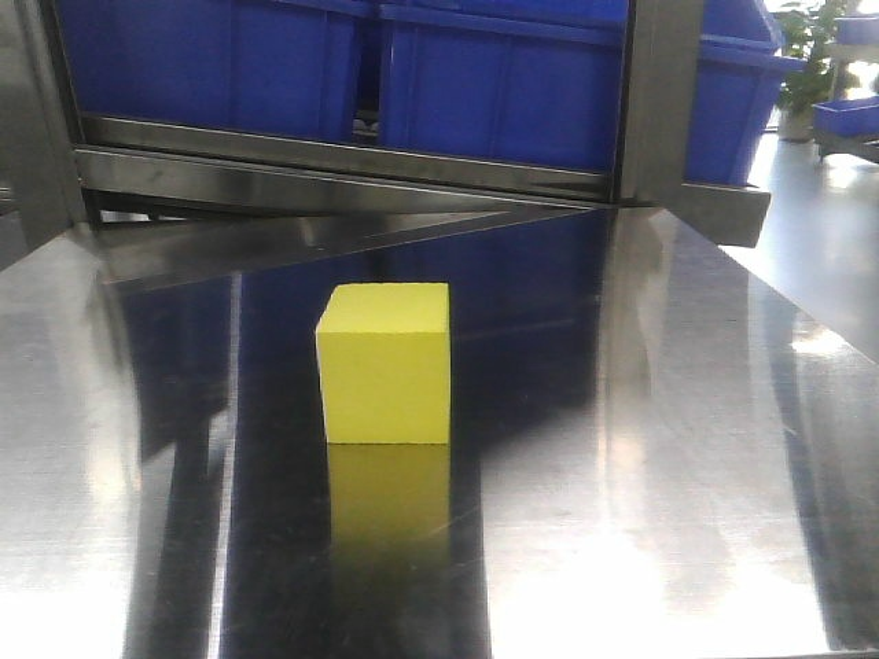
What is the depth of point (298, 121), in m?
0.79
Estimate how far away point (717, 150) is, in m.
0.81
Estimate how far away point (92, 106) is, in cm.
76.3
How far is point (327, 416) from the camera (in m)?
0.32
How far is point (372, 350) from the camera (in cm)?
30.7
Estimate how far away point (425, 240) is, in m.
0.79
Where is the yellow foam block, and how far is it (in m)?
(383, 352), 0.308 m
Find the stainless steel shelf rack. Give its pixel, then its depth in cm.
(114, 201), 78.2 cm
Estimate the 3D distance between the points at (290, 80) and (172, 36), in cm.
13.1
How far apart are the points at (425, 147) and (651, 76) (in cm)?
25.6
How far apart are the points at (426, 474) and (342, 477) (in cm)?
4.2
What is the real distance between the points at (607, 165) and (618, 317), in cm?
17.7
